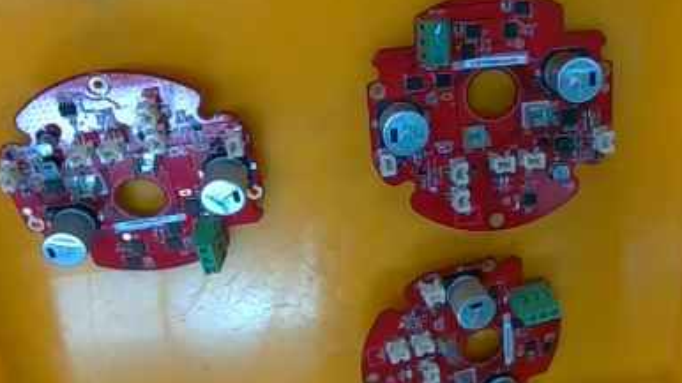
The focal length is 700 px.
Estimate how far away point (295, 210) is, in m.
0.28
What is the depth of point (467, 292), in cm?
27.6
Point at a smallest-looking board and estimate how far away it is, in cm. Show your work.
Location: (458, 348)
Edges: (363, 377), (558, 326)
Size in pixels = √((558 − 363)² + (377 − 326)²) = 202 px
Real size ≈ 8.9 cm
Distance from the camera = focal length × real size / size in pixels = 700 × 8.9 / 202 = 30.8 cm
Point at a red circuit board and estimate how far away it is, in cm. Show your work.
Location: (532, 159)
Edges: (368, 111), (612, 111)
Size in pixels = 612 − 368 = 244 px
Real size ≈ 9.2 cm
Distance from the camera = focal length × real size / size in pixels = 700 × 9.2 / 244 = 26.4 cm
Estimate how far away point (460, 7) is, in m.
0.25
